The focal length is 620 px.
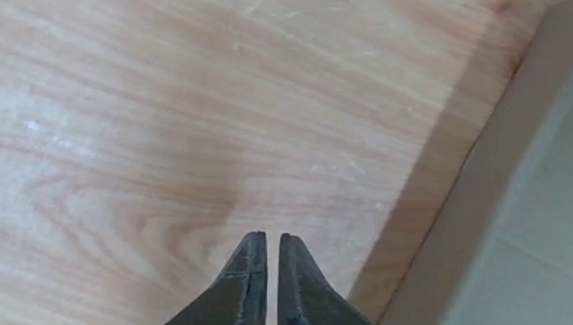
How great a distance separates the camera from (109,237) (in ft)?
0.575

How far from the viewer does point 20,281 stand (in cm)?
17.2

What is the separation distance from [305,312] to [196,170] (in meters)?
0.089

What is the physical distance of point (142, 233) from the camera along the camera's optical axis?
0.177m

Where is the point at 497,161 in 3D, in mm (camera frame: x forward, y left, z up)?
(185, -63, 0)

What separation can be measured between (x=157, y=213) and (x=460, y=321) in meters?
0.104

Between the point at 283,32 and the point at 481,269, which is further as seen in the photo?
the point at 481,269

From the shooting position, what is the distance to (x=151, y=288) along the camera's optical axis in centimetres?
18.0

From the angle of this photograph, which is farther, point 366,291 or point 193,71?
point 366,291

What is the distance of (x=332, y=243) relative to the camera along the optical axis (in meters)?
0.189

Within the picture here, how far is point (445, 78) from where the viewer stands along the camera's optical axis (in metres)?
0.188

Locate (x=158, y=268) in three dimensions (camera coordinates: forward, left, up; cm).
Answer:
(17.9, 3.7, -3.1)

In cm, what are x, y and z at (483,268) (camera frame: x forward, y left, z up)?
(20.1, -6.3, -3.4)

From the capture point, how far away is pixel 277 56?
0.579 ft

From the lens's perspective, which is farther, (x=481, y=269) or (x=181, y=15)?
(x=481, y=269)

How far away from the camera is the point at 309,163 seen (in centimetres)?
18.3

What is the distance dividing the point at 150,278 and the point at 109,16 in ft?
0.244

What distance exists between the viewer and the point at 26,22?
162mm

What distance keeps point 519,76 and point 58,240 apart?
0.473 ft

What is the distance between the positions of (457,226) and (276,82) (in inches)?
2.75
